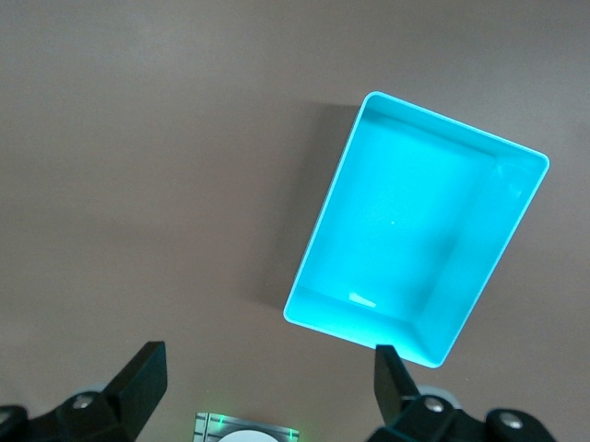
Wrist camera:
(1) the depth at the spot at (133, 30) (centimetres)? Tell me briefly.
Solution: Somewhere near 49.6 cm.
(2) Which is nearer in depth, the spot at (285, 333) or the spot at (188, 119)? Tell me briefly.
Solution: The nearer one is the spot at (188, 119).
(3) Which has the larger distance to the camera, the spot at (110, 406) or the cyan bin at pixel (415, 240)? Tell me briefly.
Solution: The cyan bin at pixel (415, 240) is further away.
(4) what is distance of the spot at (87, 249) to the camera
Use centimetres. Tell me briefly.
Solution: I'd estimate 58.6 cm.
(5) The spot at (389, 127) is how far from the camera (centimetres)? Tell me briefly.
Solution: It's about 51.9 cm away.
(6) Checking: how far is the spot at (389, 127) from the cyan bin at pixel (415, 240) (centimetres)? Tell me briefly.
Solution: Somewhere around 18.1 cm.
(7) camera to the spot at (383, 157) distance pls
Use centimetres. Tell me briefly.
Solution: Around 53.0 cm.
